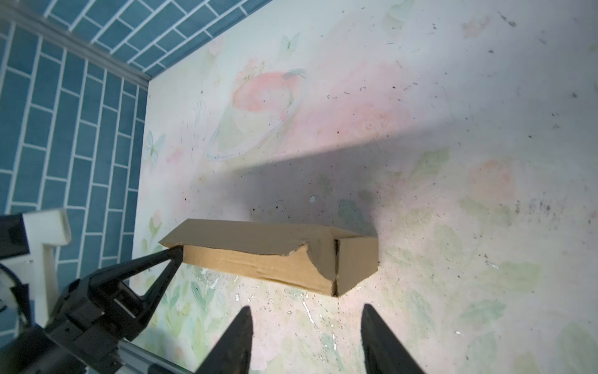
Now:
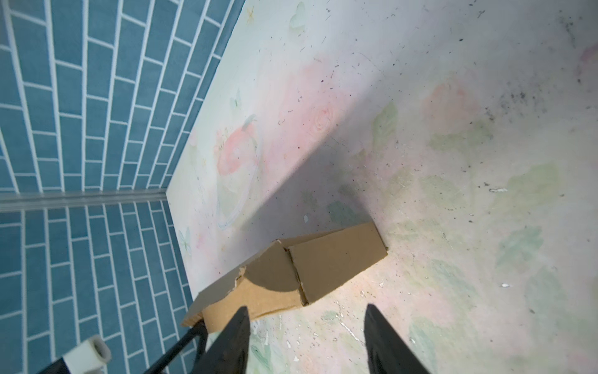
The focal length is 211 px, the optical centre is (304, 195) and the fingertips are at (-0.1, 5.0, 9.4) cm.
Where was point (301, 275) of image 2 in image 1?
[340, 269]
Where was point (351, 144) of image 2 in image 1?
[391, 160]
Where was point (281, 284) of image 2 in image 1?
[326, 270]
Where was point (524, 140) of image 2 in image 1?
[530, 240]
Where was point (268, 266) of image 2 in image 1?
[322, 250]
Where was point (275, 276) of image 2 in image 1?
[324, 261]
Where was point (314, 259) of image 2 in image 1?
[349, 257]
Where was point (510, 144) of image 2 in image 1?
[519, 237]
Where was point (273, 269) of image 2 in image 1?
[324, 255]
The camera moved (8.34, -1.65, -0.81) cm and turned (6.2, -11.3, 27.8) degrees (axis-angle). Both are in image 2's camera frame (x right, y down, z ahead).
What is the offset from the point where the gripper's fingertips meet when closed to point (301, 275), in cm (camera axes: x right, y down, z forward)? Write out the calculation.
Same point in image 1: (340, 269)
Lens distortion: small
Corrected for the turn = (340, 269) rotated by (-6.2, 11.3, -27.8) degrees = (427, 262)
Parallax in x = 427 − 301 = 126 px
Pixels from centre = 427 − 304 = 123 px
Depth = (focal length × move right − pixels from centre × move ahead) / parallax = (211 × 8.34 − 123 × (-0.81)) / 126 = (1759.74 − (-99.63)) / 126 = 1859.37 / 126 = 14.8 cm
Right of the camera ≈ -0.2 cm
Down from the camera ≈ 5.2 cm
Offset = (right, down, depth) − fingertips = (-0.2, 5.2, 14.8) − (-0.1, 5.0, 9.4) = (-0.1, 0.2, 5.4) cm
Between the fingers? no
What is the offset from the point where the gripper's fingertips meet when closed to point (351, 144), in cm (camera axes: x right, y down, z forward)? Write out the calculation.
Same point in image 1: (391, 160)
Lens distortion: small
Corrected for the turn = (391, 160) rotated by (-6.2, 11.3, -27.8) degrees = (416, 131)
Parallax in x = 416 − 351 = 65 px
Pixels from centre = 416 − 304 = 112 px
Depth = (focal length × move right − pixels from centre × move ahead) / parallax = (211 × 8.34 − 112 × (-0.81)) / 65 = (1759.74 − (-90.72)) / 65 = 1850.46 / 65 = 28.5 cm
Right of the camera ≈ 6.3 cm
Down from the camera ≈ -6.5 cm
Offset = (right, down, depth) − fingertips = (6.3, -6.5, 28.5) − (-0.1, 5.0, 9.4) = (6.4, -11.5, 19.1) cm
Between the fingers? no
